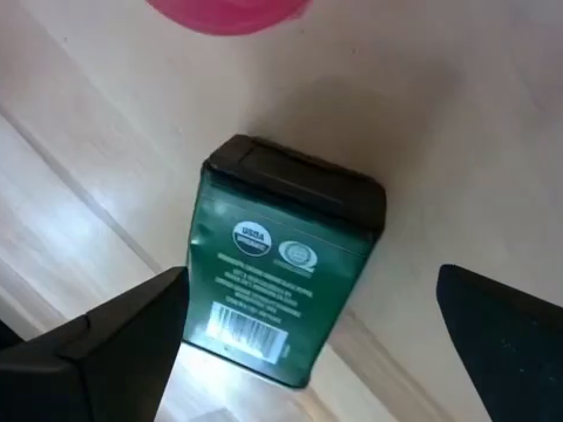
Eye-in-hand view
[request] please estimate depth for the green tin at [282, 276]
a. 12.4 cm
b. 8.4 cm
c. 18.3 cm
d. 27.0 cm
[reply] a
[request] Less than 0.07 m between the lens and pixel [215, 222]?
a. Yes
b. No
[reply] b
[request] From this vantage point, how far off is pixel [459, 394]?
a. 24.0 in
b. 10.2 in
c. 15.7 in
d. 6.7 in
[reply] d
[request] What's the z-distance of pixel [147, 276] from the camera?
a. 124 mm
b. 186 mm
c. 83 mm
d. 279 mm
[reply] b
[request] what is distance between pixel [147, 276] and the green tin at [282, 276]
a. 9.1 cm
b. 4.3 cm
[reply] a
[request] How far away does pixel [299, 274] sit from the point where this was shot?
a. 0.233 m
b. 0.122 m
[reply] b
